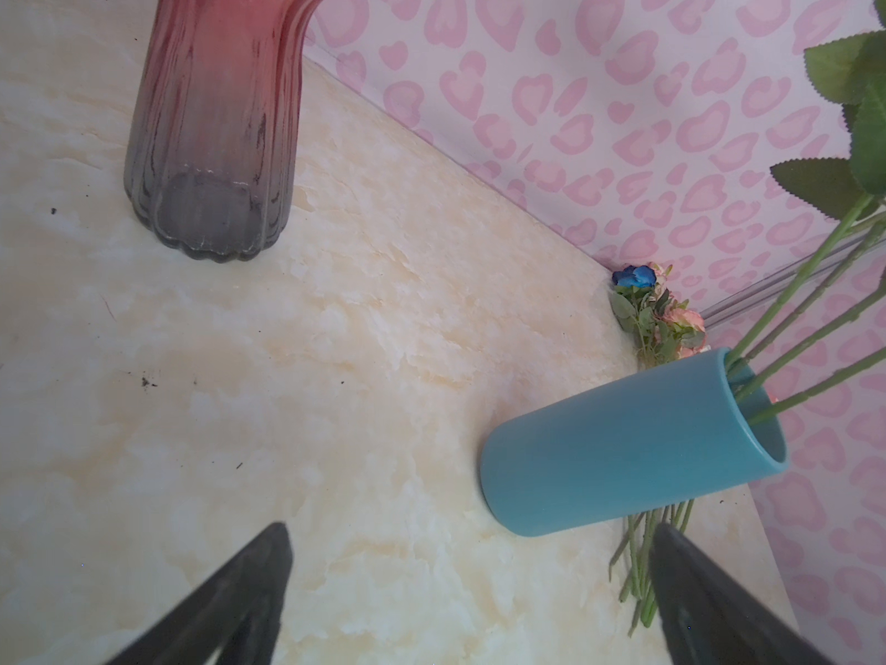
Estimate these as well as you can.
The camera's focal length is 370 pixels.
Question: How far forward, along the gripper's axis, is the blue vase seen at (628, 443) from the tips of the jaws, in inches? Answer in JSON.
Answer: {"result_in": 4.8}

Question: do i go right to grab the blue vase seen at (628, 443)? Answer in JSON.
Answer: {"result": true}

